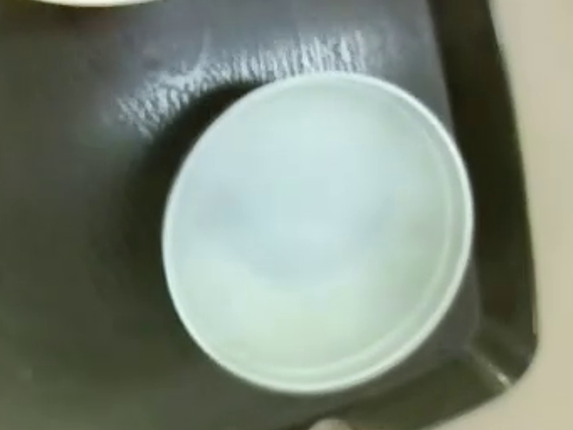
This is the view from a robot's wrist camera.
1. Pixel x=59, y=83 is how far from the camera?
Looks like 8.4in.
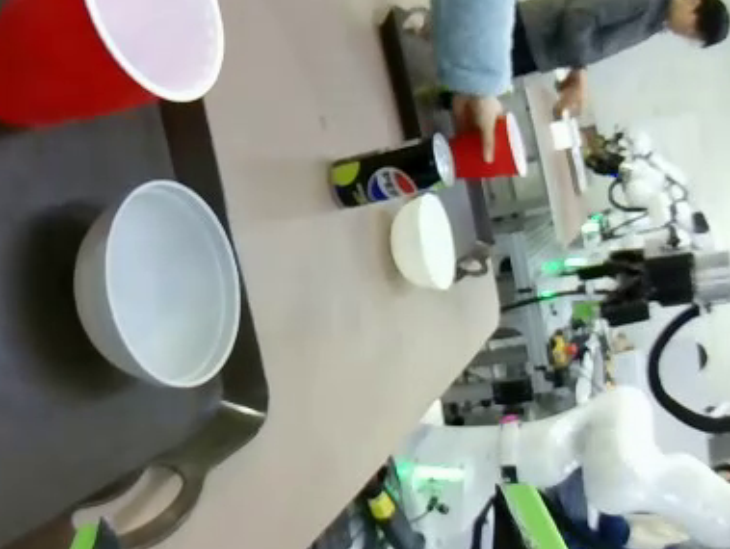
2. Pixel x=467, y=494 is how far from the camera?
Looks like 43.8in.
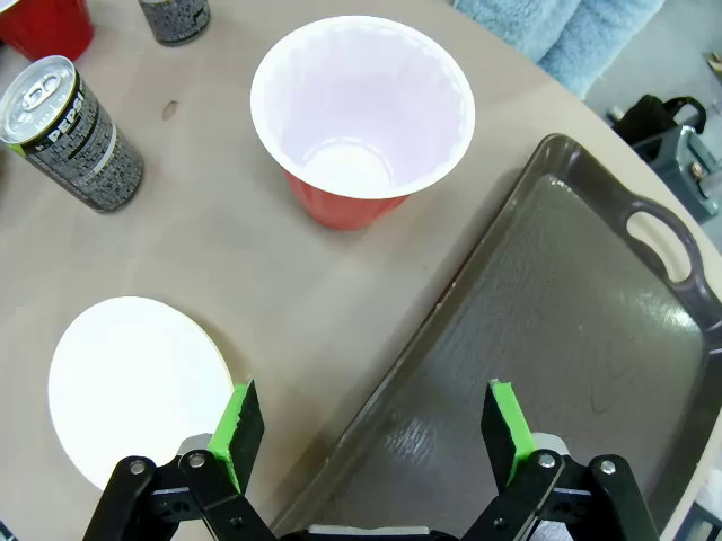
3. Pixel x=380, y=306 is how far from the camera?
Looks like 10.1in.
